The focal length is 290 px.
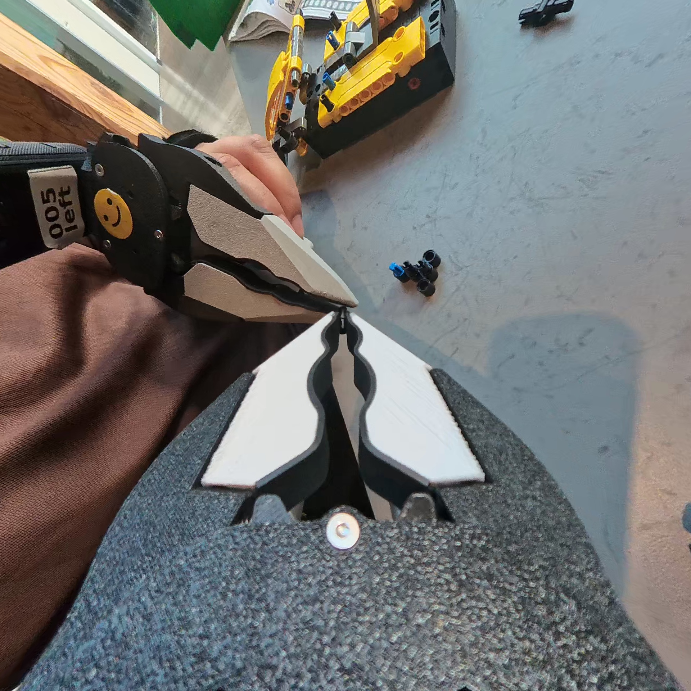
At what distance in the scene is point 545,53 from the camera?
14.2cm

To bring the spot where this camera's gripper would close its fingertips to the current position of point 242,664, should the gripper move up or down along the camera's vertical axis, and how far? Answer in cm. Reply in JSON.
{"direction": "down", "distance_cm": 5.6}

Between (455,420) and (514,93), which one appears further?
(514,93)

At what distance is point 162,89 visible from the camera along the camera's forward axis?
360.4 centimetres

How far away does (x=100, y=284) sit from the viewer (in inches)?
9.46

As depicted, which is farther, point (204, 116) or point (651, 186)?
point (204, 116)

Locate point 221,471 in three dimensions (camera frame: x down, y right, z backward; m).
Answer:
(0.029, -0.028, -0.066)

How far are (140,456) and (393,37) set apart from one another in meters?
0.31

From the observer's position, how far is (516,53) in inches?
5.98

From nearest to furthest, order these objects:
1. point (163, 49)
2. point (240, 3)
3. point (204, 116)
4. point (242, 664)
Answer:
point (242, 664), point (240, 3), point (204, 116), point (163, 49)

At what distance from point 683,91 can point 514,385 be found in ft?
0.41

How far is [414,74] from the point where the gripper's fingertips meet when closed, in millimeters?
150

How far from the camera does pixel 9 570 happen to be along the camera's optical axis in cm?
15.9

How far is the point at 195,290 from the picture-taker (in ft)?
0.56

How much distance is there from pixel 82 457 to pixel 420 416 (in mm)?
228

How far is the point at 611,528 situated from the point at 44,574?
287 mm

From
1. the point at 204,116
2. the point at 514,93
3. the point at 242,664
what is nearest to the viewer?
the point at 242,664

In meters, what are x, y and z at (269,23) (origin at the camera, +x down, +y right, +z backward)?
(-0.345, -0.082, -0.311)

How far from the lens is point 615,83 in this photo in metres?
0.12

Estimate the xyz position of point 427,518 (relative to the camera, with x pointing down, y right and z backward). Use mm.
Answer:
(34, 16, -57)

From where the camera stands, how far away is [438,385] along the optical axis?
91 mm

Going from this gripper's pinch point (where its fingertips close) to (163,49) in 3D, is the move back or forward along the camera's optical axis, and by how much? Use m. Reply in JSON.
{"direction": "forward", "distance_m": 3.731}

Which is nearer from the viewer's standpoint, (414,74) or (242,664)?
(242,664)

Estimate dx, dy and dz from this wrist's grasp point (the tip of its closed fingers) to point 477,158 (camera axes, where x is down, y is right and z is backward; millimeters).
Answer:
(-86, 71, -2)

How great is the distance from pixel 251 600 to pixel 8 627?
9.42 inches

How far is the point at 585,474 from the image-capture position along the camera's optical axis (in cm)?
10.7

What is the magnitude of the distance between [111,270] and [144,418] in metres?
0.14
